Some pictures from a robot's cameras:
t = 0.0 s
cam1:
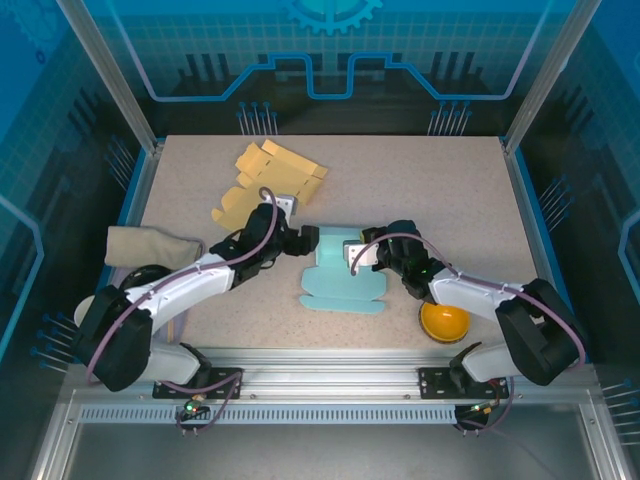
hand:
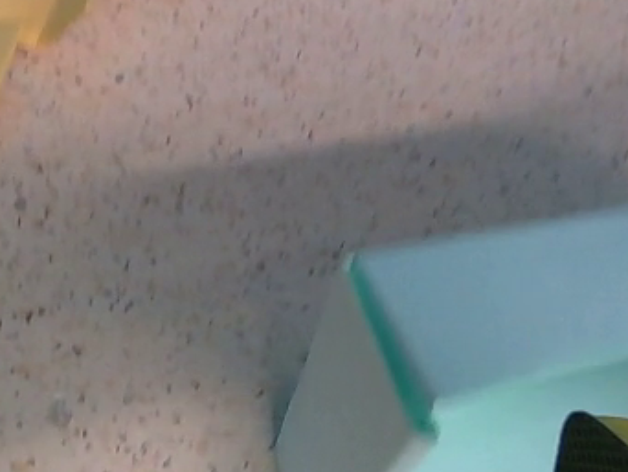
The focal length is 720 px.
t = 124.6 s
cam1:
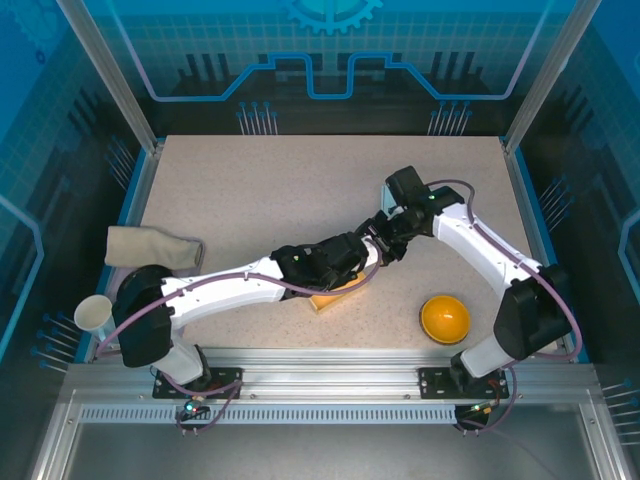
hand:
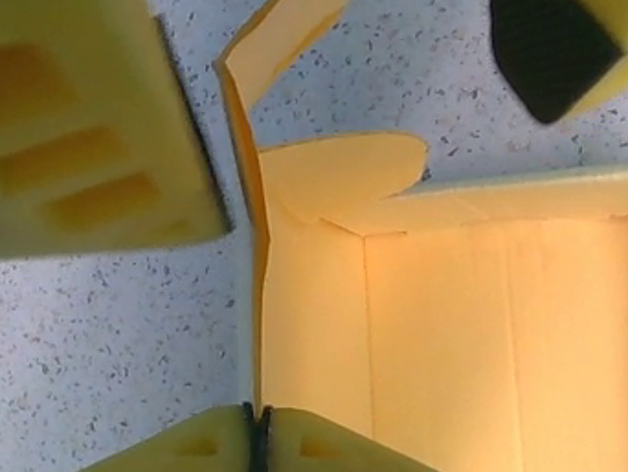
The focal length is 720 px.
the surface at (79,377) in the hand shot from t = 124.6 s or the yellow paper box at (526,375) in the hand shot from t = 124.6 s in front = yellow paper box at (526,375) in the hand shot from t = 124.6 s
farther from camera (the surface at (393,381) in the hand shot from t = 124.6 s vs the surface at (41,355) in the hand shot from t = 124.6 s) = surface at (41,355) in the hand shot from t = 124.6 s
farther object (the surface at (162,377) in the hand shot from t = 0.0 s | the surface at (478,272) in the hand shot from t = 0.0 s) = surface at (162,377) in the hand shot from t = 0.0 s
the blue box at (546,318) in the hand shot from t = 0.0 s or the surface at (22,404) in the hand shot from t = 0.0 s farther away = surface at (22,404) in the hand shot from t = 0.0 s
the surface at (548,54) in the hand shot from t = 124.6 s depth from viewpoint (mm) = 87
